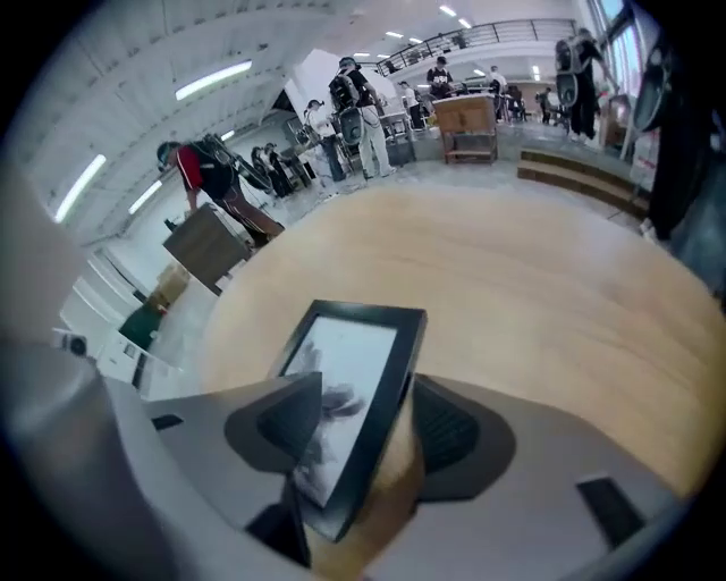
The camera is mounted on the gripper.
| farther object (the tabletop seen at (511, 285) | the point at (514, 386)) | the tabletop seen at (511, 285) |
